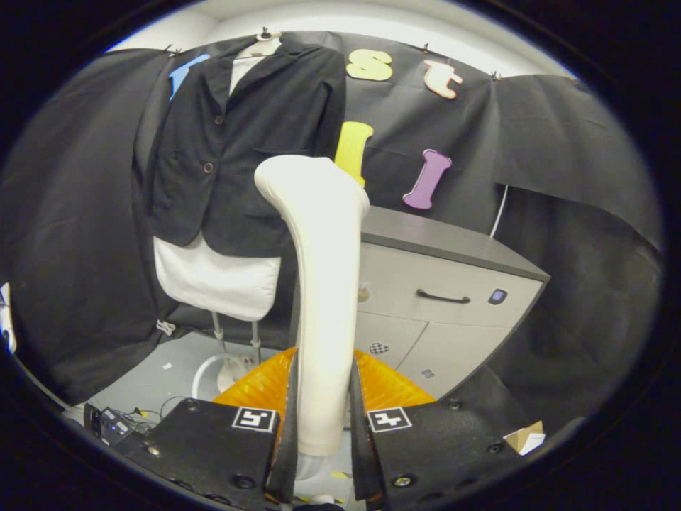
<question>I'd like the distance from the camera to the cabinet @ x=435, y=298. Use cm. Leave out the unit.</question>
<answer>40.1</answer>
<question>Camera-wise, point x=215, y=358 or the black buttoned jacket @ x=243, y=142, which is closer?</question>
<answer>black buttoned jacket @ x=243, y=142</answer>
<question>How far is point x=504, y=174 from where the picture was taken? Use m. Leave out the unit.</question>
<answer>0.782</answer>
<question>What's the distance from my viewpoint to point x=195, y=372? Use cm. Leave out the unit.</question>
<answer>95.2</answer>
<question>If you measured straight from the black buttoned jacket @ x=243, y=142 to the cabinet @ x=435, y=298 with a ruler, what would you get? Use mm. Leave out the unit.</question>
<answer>509</answer>
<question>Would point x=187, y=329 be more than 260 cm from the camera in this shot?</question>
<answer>no</answer>
